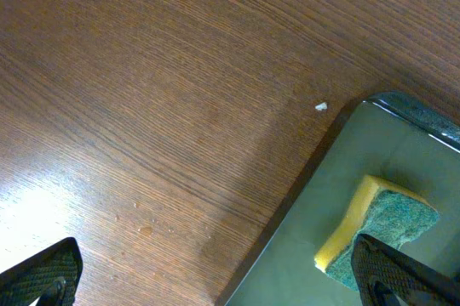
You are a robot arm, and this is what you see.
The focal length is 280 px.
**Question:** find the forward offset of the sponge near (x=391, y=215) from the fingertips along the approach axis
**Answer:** 10.4 centimetres.

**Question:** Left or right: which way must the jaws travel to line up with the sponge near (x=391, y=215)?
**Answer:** Right.

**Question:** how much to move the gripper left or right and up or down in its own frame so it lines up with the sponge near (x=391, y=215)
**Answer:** Right 13.8 centimetres; down 6.9 centimetres.

